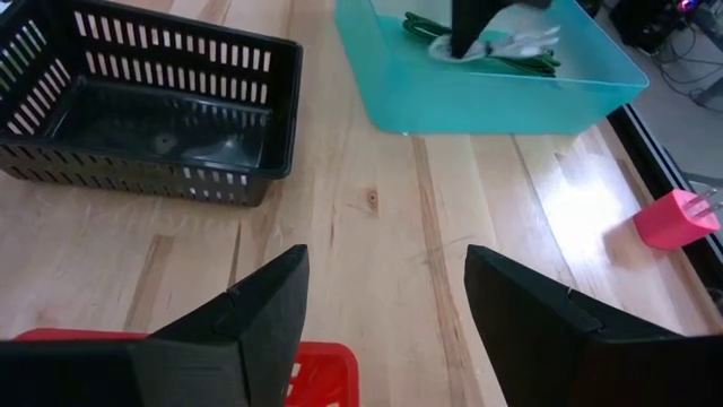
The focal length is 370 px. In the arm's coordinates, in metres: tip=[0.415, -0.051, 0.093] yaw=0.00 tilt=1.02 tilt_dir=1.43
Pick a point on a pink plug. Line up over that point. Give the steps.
Pink plug: at (676, 221)
Where the gripper would land: (333, 355)
Offset right in the picture ≈ 0.261 m
Offset up in the picture ≈ 0.109 m
Picture right, in the arm's axes = (cos(yaw), sin(yaw)) = (cos(0.00), sin(0.00)) = (1.000, 0.000)
Picture up, in the arm's axes = (-sin(yaw), cos(yaw)) = (0.000, 1.000)
Move = offset right * picture right + offset up * picture up = 0.261 * (1.000, 0.000) + 0.109 * (0.000, 1.000) = (0.261, 0.109) m
New position = tip + move = (0.415, -0.051) + (0.261, 0.109) = (0.676, 0.058) m
Length of the move = sqrt(0.261^2 + 0.109^2) = 0.283 m
Lined up before moving (within 0.02 m)? 0.283 >= 0.02, so no
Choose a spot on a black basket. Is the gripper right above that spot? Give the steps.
Black basket: at (148, 113)
Where the gripper would land: (333, 355)
Offset right in the picture ≈ -0.135 m
Offset up in the picture ≈ 0.142 m
Picture right, in the arm's axes = (cos(yaw), sin(yaw)) = (cos(0.00), sin(0.00)) = (1.000, 0.000)
Picture up, in the arm's axes = (-sin(yaw), cos(yaw)) = (0.000, 1.000)
Move = offset right * picture right + offset up * picture up = -0.135 * (1.000, 0.000) + 0.142 * (0.000, 1.000) = (-0.135, 0.142) m
New position = tip + move = (0.415, -0.051) + (-0.135, 0.142) = (0.280, 0.091) m
Length of the move = sqrt((-0.135)^2 + 0.142^2) = 0.196 m
Lined up (within 0.02 m)? 0.196 >= 0.02, so no
